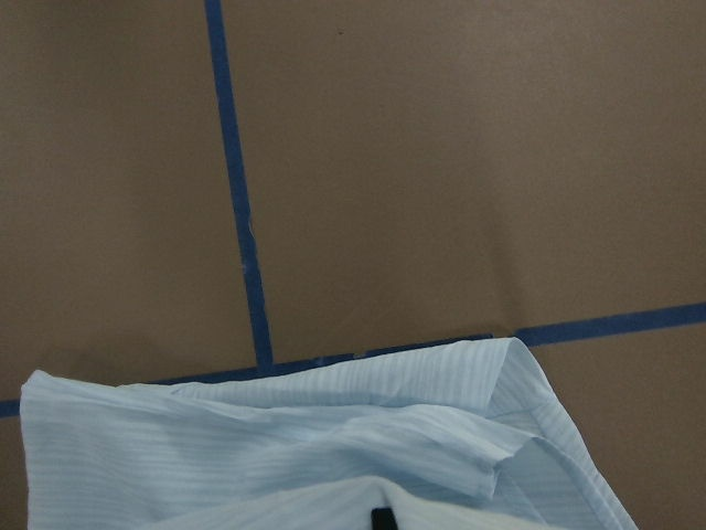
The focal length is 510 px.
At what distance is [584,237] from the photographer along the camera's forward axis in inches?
10.32

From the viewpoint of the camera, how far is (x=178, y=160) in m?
0.298

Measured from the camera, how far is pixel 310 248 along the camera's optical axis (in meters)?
0.282

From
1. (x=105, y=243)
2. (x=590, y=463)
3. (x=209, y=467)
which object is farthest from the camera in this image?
(x=105, y=243)

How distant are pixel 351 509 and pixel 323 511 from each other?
1.1 cm

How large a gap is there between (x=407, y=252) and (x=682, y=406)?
0.154 meters

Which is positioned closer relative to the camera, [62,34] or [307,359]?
[307,359]

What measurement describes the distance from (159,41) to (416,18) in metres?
0.153

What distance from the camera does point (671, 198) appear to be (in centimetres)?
25.8

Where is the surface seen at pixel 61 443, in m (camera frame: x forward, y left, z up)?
(0.285, 0.164, -0.101)

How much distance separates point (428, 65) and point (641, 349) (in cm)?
18.5

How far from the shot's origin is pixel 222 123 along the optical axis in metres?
0.296

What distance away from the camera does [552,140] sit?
269 millimetres

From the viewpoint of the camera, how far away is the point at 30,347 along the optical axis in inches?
11.84

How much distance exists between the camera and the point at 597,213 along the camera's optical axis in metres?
0.262

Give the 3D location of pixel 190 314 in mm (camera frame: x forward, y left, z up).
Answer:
(288, 93, -29)

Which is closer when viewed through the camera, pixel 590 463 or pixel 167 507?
pixel 590 463

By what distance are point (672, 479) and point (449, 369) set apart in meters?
0.118

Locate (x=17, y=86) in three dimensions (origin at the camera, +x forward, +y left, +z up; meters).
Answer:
(0.317, 0.210, 0.110)

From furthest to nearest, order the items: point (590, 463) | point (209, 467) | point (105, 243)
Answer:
point (105, 243) > point (209, 467) > point (590, 463)

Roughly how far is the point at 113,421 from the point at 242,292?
0.101m

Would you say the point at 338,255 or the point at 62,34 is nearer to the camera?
the point at 338,255

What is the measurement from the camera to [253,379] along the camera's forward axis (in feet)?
0.920
